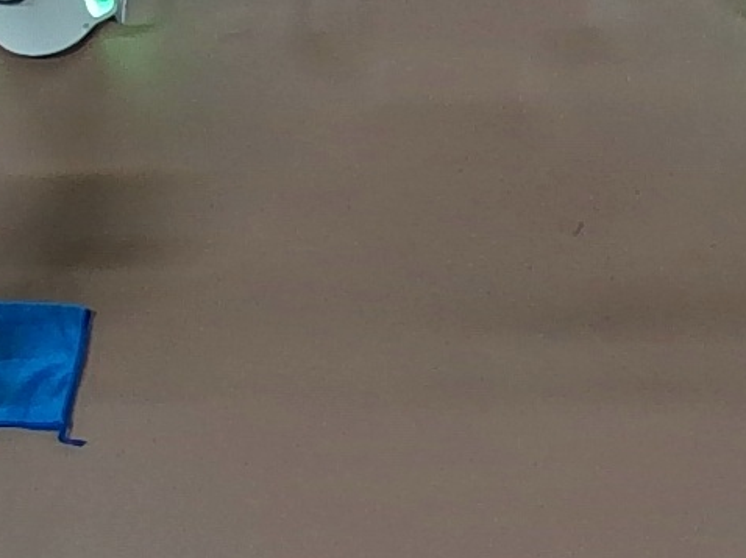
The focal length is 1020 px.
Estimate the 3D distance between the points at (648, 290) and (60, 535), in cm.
70.5
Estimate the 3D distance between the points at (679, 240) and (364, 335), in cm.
38.6
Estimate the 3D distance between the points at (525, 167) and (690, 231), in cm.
21.2
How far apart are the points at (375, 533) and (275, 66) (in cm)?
61.4
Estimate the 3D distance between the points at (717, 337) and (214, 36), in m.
0.74
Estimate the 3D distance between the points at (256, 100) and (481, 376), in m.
0.46
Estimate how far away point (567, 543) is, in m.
1.07
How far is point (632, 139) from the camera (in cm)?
124.5
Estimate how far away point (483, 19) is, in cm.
130.0
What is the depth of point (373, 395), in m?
1.14
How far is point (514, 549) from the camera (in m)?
1.07
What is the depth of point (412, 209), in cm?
122.0
